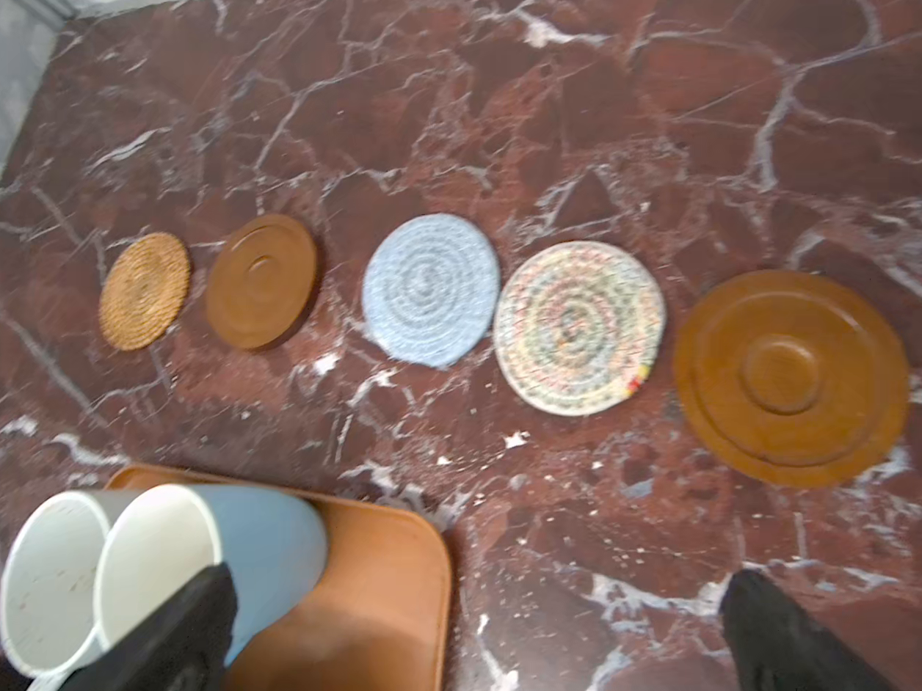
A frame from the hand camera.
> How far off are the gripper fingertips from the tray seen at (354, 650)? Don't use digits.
Eleven inches.
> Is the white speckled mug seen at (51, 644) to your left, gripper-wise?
Yes.
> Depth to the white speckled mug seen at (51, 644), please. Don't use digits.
Twelve inches.
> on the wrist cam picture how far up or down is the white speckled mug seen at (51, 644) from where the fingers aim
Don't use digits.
Eight inches down.
